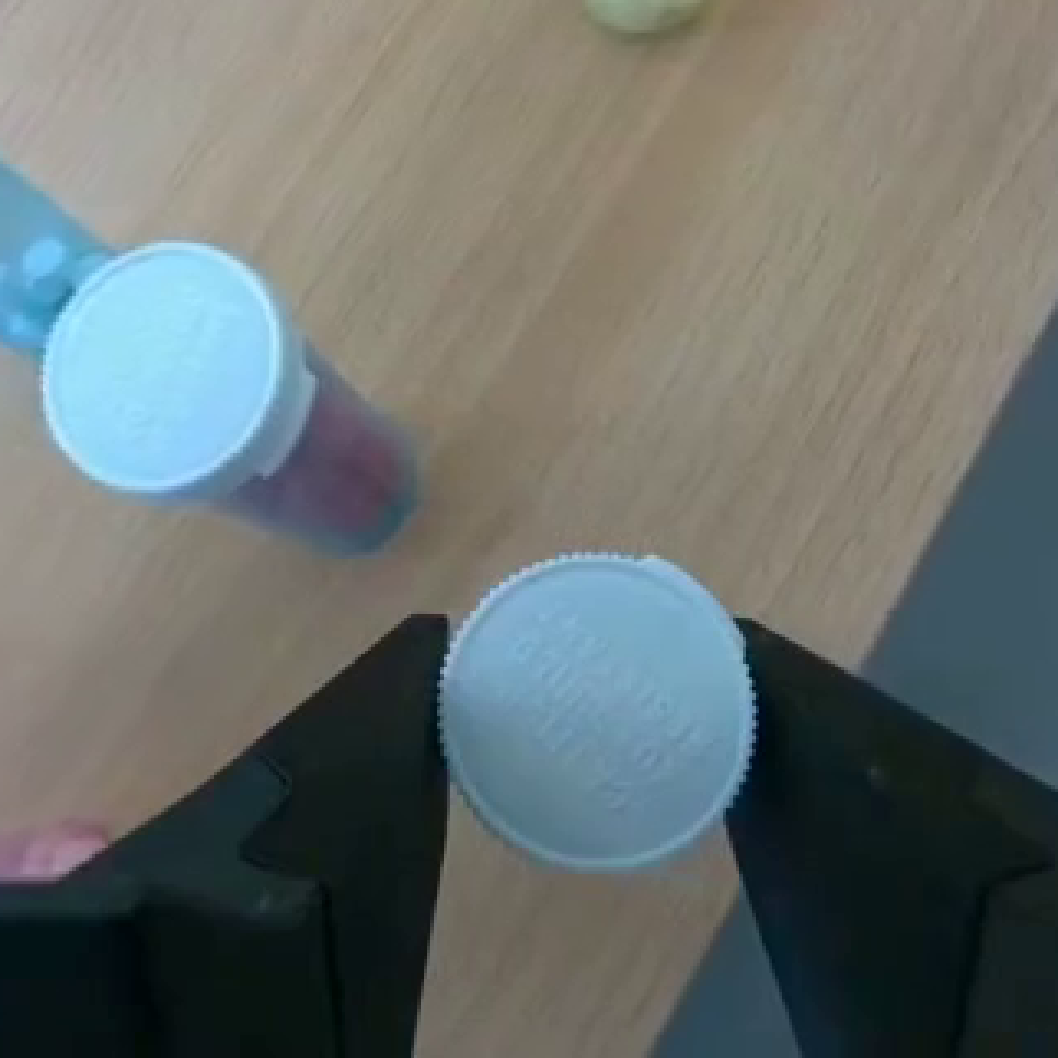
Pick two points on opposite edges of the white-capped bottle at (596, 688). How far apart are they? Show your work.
True size ≈ 2.6 cm
Endpoints: (596, 553), (596, 869)
Size in pixels = 869 - 553 = 316 px
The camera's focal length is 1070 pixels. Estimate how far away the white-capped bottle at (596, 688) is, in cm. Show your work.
Distance from the camera = focal length × true size / size in pixels = 1070 × 2.6 / 316 = 8.8 cm
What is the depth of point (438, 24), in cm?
17.8
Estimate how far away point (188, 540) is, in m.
0.17
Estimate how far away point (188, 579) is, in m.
0.17
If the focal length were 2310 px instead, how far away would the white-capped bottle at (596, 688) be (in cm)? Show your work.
Distance from the camera = focal length × true size / size in pixels = 2310 × 2.6 / 316 = 19.0 cm
